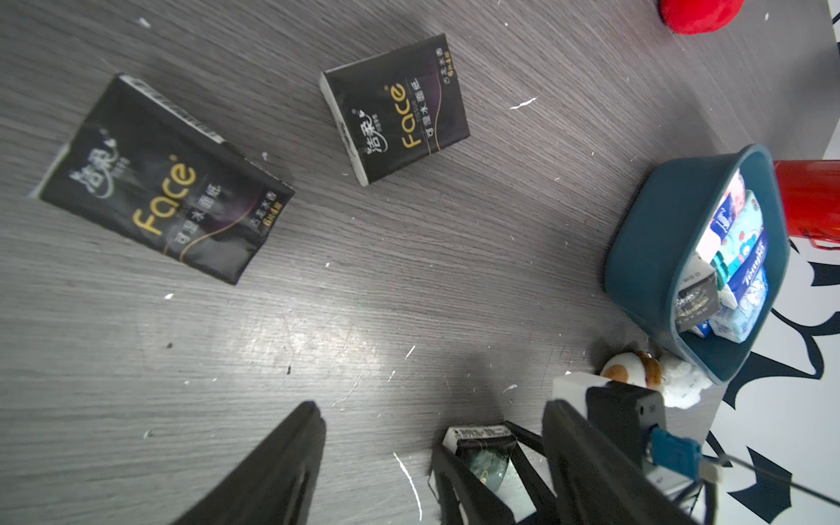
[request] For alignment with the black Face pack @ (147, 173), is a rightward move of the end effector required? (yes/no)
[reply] no
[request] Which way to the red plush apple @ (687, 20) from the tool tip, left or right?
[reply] right
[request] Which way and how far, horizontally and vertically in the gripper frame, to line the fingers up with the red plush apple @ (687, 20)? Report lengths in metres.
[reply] 0.200 metres right, 0.136 metres up
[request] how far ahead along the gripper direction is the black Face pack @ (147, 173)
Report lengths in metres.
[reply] 0.040 metres
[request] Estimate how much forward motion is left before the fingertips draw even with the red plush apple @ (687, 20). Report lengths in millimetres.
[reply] 213 millimetres
